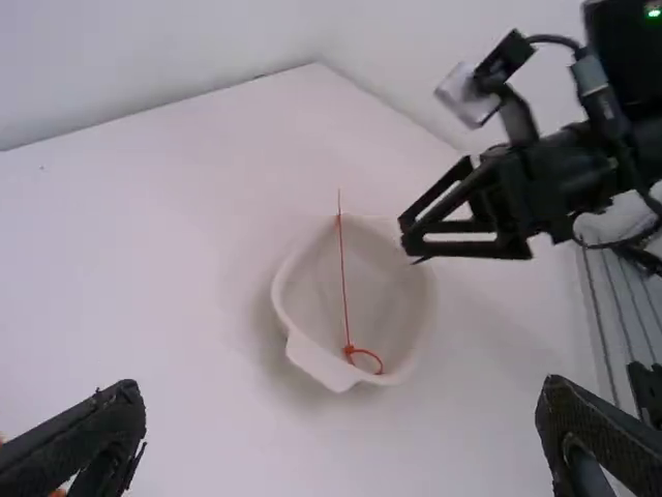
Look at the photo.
How long is a straight line from the fingertips to the bowl at (x=310, y=357)?
=> about 21.3 cm
